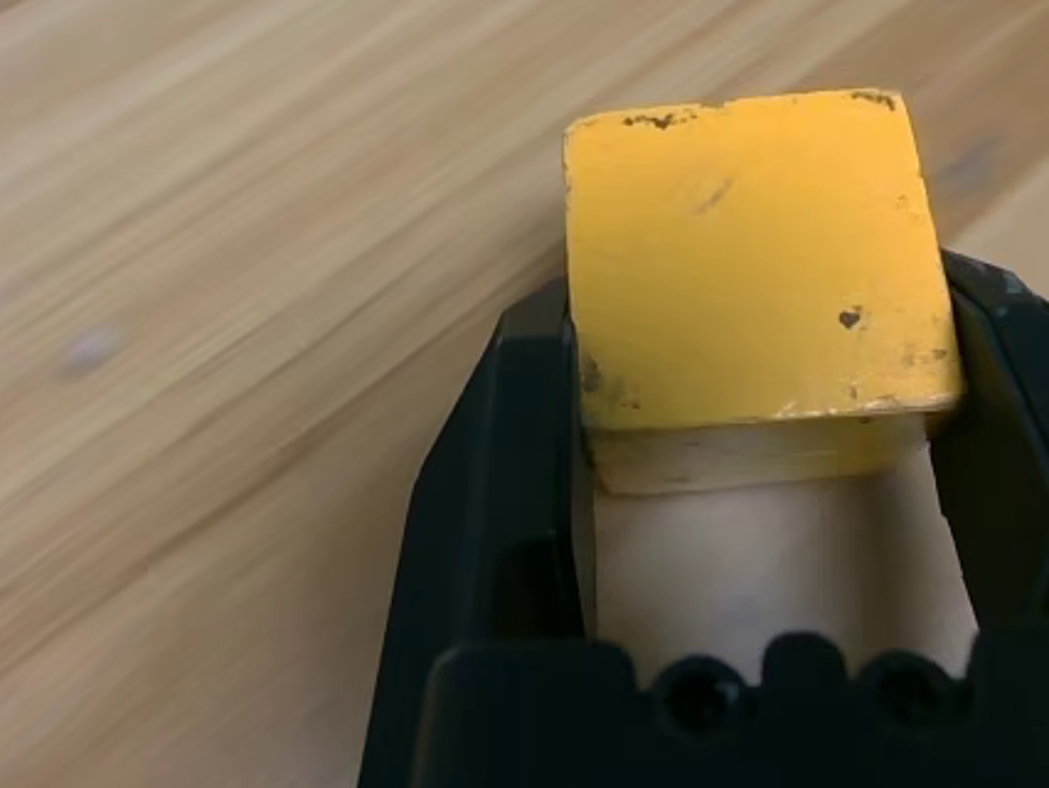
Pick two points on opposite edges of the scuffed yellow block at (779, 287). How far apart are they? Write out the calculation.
Real size ≈ 4.1 cm
Endpoints: (569, 310), (941, 271)
Size in pixels = √((941 − 569)² + (310 − 271)²) = 374 px
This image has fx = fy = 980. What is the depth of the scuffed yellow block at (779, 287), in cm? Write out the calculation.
Depth = focal length × real size / size in pixels = 980 × 4.1 / 374 = 10.7 cm
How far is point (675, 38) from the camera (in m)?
0.188
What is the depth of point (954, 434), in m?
0.107
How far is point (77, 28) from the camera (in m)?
0.179
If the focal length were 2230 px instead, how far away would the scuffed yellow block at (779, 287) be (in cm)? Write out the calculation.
Depth = focal length × real size / size in pixels = 2230 × 4.1 / 374 = 24.4 cm
